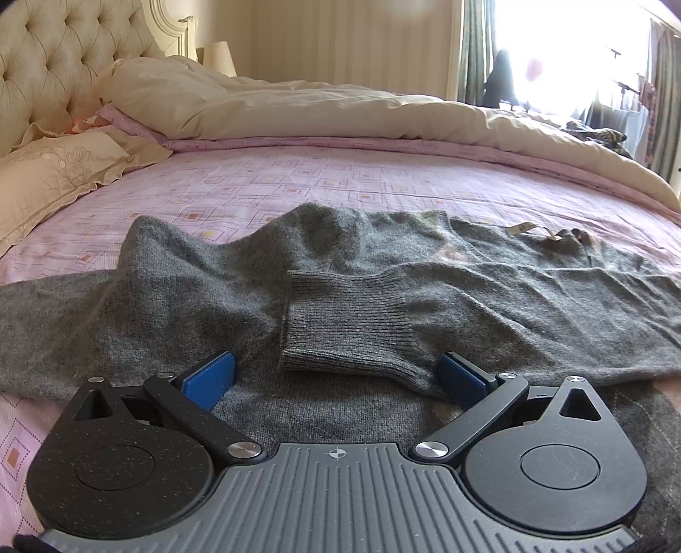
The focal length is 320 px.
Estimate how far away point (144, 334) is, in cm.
13.2
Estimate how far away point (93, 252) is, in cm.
21.9
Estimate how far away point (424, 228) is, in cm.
24.5
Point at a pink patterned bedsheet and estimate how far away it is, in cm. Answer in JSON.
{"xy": [221, 195], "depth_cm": 32.0}
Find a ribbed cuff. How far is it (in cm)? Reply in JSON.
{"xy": [348, 325], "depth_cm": 14.7}
